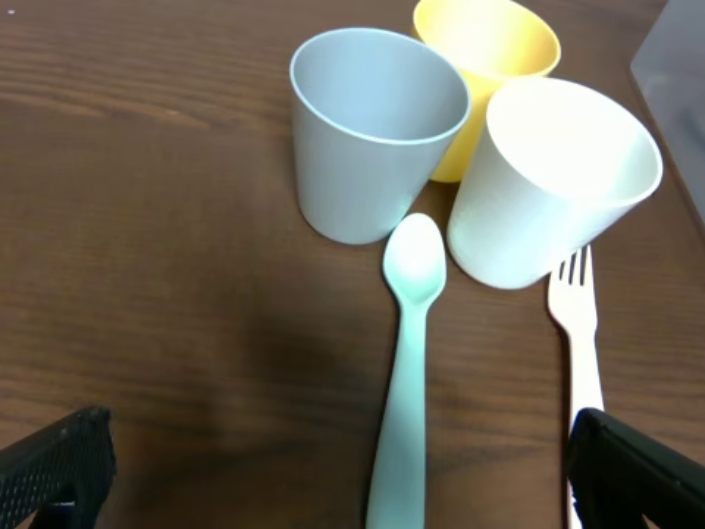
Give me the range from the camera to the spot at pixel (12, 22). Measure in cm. 30.9
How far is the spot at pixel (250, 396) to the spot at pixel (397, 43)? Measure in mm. 173
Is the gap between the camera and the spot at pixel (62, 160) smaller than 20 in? Yes
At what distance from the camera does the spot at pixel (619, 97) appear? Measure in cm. 38.0
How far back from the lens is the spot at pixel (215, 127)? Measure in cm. 28.7
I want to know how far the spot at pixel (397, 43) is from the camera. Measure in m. 0.222
